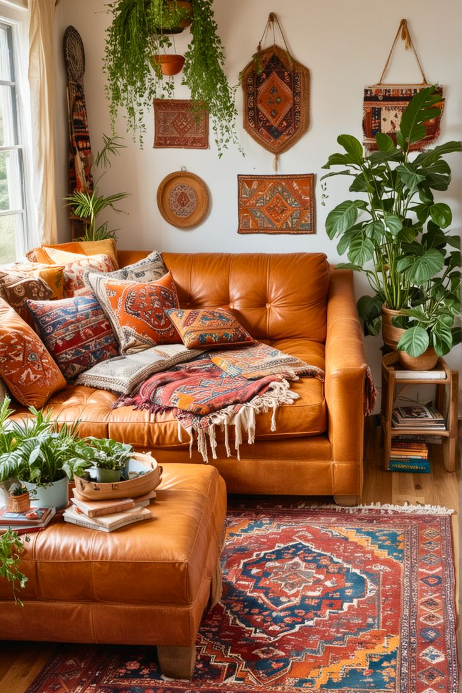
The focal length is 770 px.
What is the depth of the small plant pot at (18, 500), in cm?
222.1
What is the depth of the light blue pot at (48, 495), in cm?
227.7
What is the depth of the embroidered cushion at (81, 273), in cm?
367.8
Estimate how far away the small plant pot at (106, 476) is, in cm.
223.0
